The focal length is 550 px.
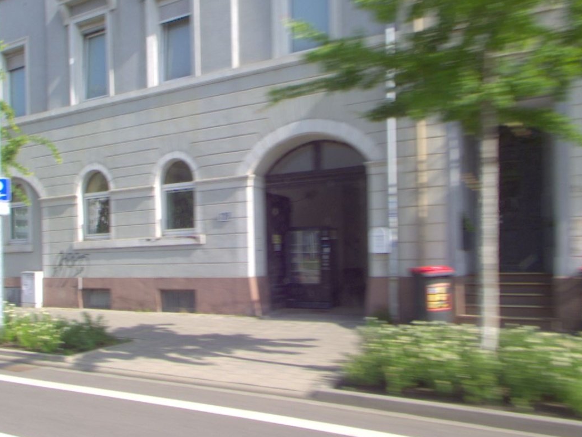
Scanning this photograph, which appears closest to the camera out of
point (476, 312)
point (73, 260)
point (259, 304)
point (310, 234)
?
point (476, 312)

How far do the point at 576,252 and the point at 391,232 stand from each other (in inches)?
116

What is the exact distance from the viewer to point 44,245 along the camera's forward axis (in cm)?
1458

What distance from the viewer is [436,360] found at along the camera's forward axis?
601cm

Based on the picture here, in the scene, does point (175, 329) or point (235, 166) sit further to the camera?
point (235, 166)

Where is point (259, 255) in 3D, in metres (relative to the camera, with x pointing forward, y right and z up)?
(12.17, -0.72, -0.79)

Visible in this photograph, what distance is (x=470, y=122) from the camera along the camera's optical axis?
6.96 metres

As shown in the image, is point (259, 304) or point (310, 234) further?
point (310, 234)

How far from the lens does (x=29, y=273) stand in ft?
49.2

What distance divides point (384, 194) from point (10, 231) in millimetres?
11347

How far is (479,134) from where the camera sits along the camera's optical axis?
7638 mm

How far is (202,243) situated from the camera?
40.5 ft

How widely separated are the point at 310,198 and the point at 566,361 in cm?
1031

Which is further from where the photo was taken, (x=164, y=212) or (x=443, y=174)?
(x=164, y=212)

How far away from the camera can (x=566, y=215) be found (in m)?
9.47

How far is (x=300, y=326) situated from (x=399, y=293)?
1.95 meters

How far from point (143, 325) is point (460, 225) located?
6557 millimetres

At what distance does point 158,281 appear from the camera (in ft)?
42.0

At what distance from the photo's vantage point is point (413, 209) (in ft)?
34.3

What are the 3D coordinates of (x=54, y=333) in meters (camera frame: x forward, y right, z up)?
(8.84, -4.03, -1.86)

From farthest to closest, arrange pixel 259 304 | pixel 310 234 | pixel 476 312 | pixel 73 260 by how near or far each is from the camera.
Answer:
pixel 73 260, pixel 310 234, pixel 259 304, pixel 476 312

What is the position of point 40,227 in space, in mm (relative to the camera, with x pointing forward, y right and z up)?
(14877, -7116, -218)

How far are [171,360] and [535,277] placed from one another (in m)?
6.81
